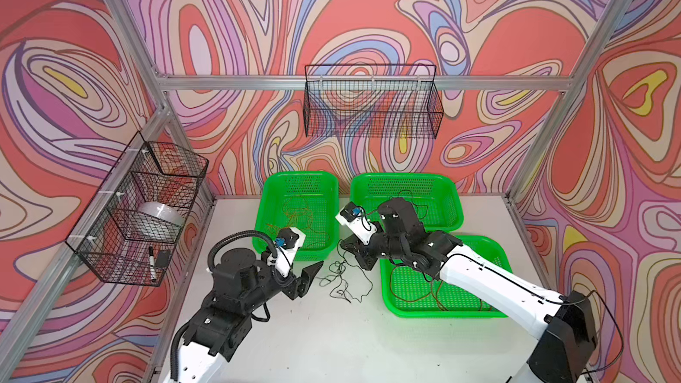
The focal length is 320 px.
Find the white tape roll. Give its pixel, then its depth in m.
(154, 217), 0.707 m
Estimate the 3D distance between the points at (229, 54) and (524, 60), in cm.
84.3
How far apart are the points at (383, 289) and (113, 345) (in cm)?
67.5
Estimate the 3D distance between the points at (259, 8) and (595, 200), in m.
1.022
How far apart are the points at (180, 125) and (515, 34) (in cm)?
102.6
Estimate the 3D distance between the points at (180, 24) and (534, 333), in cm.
104.9
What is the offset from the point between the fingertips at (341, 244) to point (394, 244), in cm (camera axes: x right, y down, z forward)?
11.0, -0.8, -13.4
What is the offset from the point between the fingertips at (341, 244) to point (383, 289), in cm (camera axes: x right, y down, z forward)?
11.5, 12.9, 9.7
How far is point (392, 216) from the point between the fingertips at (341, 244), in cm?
21.2
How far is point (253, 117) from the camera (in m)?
1.031
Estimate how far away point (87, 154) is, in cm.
68.6
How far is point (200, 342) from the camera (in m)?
0.481
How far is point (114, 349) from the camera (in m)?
0.756
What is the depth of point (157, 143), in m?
0.829
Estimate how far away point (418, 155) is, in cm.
116.3
